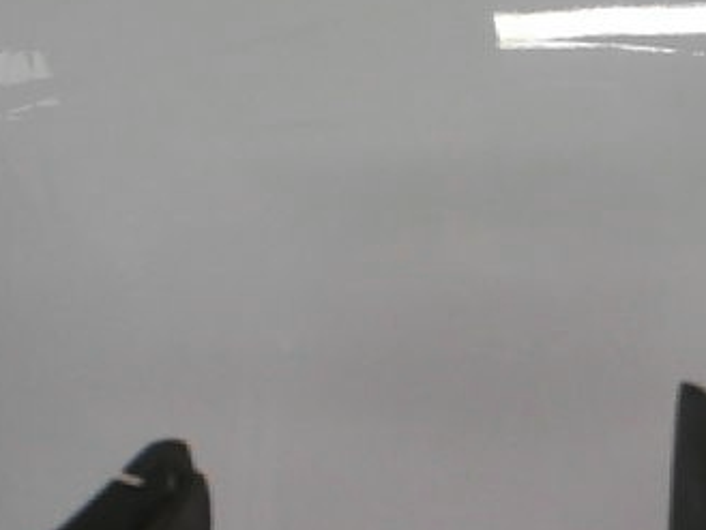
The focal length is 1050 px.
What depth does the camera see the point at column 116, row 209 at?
Roughly 428 mm from the viewpoint.
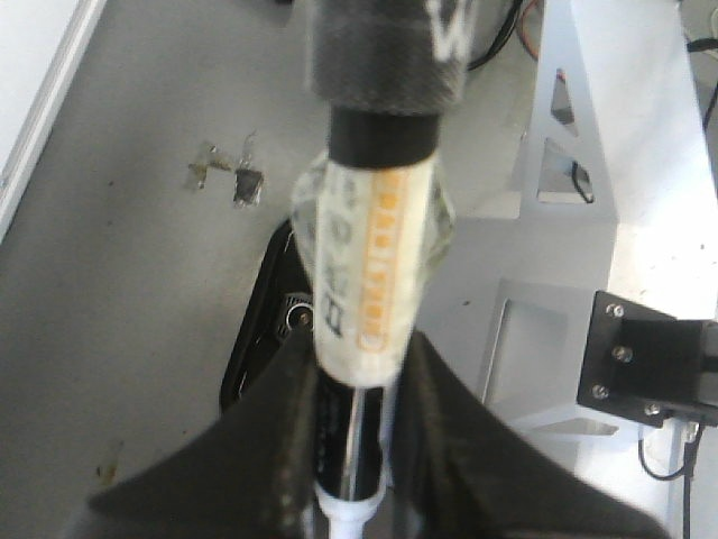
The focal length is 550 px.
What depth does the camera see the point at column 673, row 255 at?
Roughly 507 mm from the viewpoint.
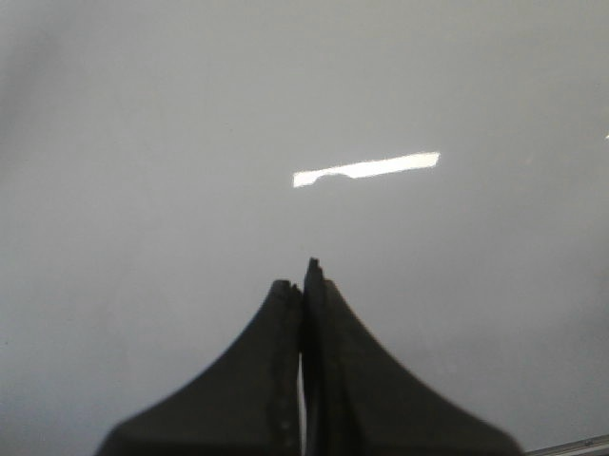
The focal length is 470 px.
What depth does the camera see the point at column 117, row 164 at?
Roughly 420 mm from the viewpoint.
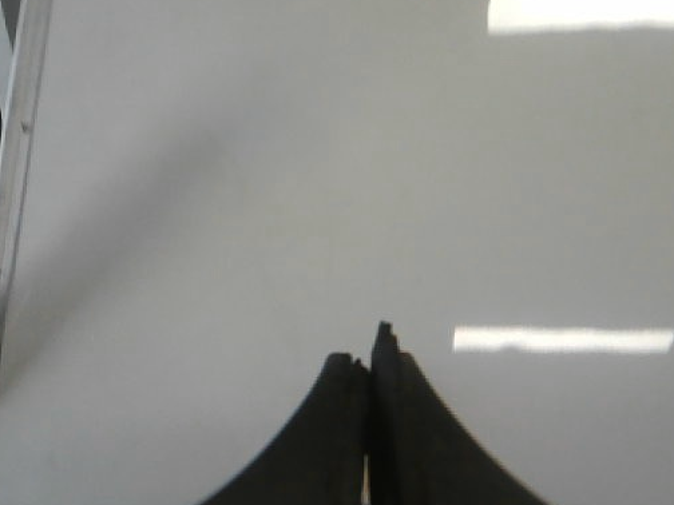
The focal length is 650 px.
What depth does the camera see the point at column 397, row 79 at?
Roughly 468 mm from the viewpoint.
